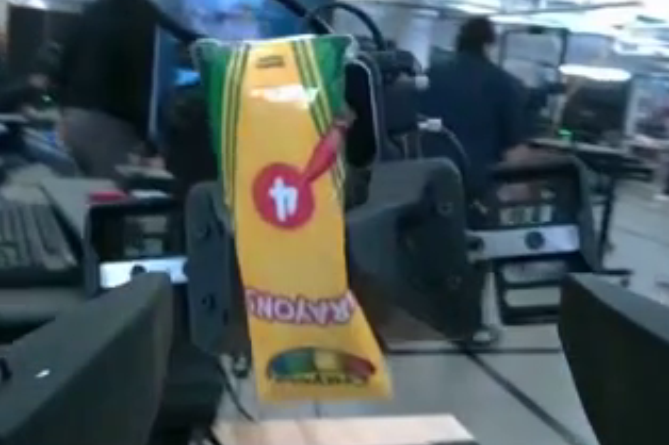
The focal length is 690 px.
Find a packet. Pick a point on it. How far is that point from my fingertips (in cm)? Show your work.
Where the fingertips would meet: pixel (370, 299), depth ≈ 10.9 cm
Packet: pixel (271, 79), depth ≈ 16.5 cm
Forward = object depth - fingertip depth = 16.5 - 10.9 = 5.6 cm
Right of the fingertips ≈ -1.8 cm
Down from the fingertips ≈ -4.3 cm
Distance = sqrt(forward^2 + right^2 + down^2) = sqrt(5.6^2 + (-1.8)^2 + (-4.3)^2) = 7.3 cm
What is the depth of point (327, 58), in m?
0.166
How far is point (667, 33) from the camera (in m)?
5.333
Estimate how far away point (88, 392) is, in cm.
7.5
